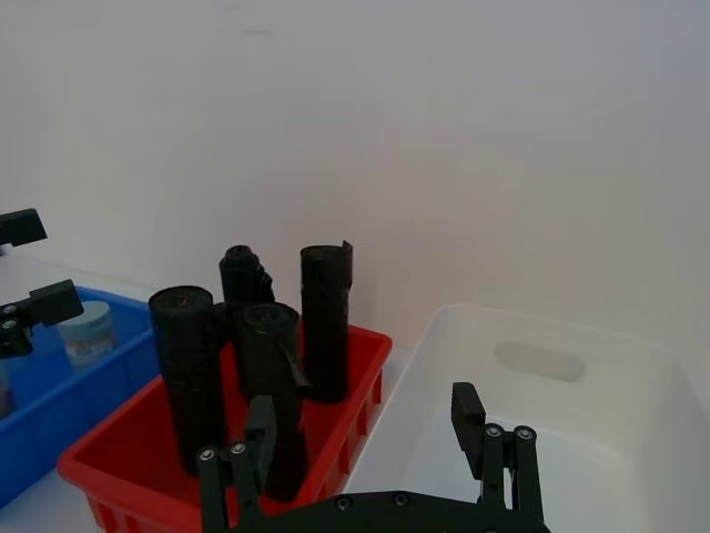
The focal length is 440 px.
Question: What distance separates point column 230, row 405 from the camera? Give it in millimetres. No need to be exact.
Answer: 442 mm.

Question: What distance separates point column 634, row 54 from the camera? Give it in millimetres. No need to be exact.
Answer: 351 mm.

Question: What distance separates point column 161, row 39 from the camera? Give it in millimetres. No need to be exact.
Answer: 505 mm.

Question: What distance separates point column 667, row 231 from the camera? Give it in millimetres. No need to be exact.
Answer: 393 mm.

